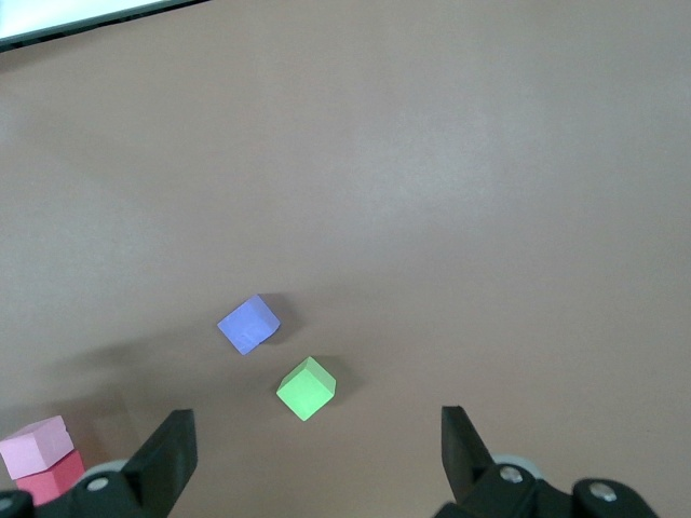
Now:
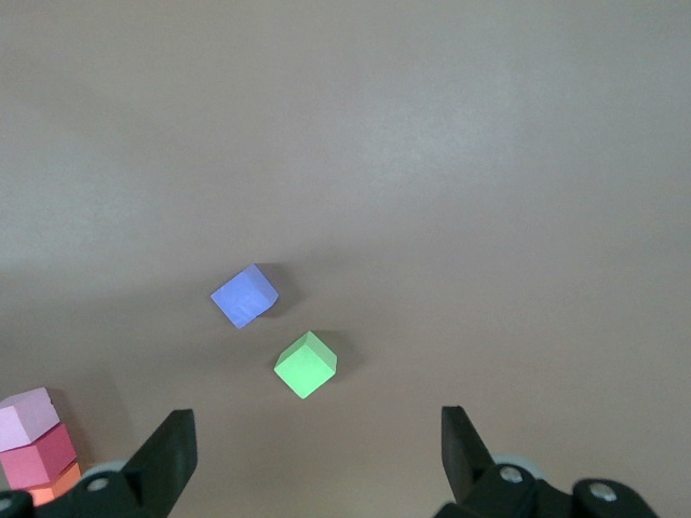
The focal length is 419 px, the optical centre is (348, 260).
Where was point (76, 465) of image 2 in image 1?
hidden
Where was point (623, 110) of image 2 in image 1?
[590, 146]
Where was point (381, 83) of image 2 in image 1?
[370, 128]
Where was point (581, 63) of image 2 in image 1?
[549, 105]
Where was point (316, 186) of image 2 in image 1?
[314, 221]
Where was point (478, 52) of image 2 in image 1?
[456, 98]
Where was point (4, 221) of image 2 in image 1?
[29, 260]
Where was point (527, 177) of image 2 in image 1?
[507, 208]
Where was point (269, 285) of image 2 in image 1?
[271, 313]
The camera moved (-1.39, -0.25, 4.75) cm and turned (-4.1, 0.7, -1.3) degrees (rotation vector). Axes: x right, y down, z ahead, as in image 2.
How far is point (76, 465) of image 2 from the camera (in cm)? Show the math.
In image 1: hidden, so can't triangulate
Depth by eye ~ 65.8 cm
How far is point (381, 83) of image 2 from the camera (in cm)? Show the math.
In image 1: (370, 128)
Lens distortion: small
With the camera's turn undone = (370, 128) rotated by (4.1, -0.7, 1.3) degrees = (369, 95)
Parallax in x = 369 - 381 = -12 px
Pixels from centre = 369 - 348 = 21 px
Depth = (focal length * move right - pixels from centre * move ahead) / parallax = (419 * (-1.39) - 21 * 4.75) / (-12) = (-582.41 - 99.75) / (-12) = -682.16 / (-12) = 56.8 cm
